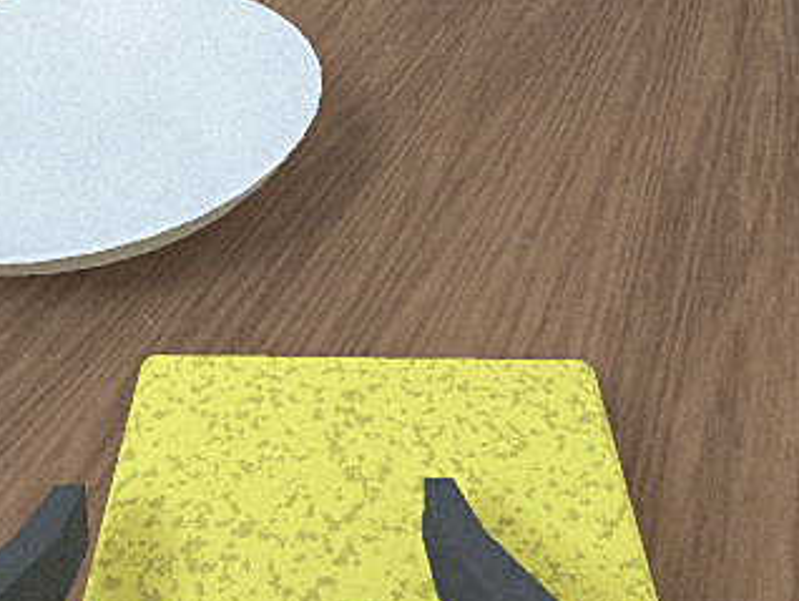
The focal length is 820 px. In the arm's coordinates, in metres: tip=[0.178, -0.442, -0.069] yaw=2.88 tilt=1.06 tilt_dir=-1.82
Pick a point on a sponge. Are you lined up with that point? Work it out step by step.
Sponge: at (322, 526)
Going straight down, the gripper lands at: (259, 544)
Error right in the picture ≈ 0.012 m
Error up in the picture ≈ 0.003 m
Picture right, in the arm's axes = (cos(yaw), sin(yaw)) = (cos(2.88), sin(2.88)) = (-0.966, 0.259)
Picture up, in the arm's axes = (-sin(yaw), cos(yaw)) = (-0.259, -0.966)
Move = error right * picture right + error up * picture up = 0.012 * (-0.966, 0.259) + 0.003 * (-0.259, -0.966) = (-0.012, 0.000) m
New position = tip + move = (0.178, -0.442) + (-0.012, 0.000) = (0.166, -0.442) m
Distance to move = sqrt((-0.012)^2 + 0.000^2) = 0.012 m
Lined up (within 0.02 m)? 0.012 < 0.02, so yes
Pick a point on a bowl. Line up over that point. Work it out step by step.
Bowl: at (59, 126)
Going straight down, the gripper lands at: (259, 544)
Error right in the picture ≈ -0.087 m
Error up in the picture ≈ 0.190 m
Picture right, in the arm's axes = (cos(yaw), sin(yaw)) = (cos(2.88), sin(2.88)) = (-0.966, 0.259)
Picture up, in the arm's axes = (-sin(yaw), cos(yaw)) = (-0.259, -0.966)
Move = error right * picture right + error up * picture up = -0.087 * (-0.966, 0.259) + 0.190 * (-0.259, -0.966) = (0.035, -0.206) m
New position = tip + move = (0.178, -0.442) + (0.035, -0.206) = (0.213, -0.648) m
Distance to move = sqrt(0.035^2 + (-0.206)^2) = 0.209 m
Lined up to begin with (within 0.02 m)? 0.209 >= 0.02, so no
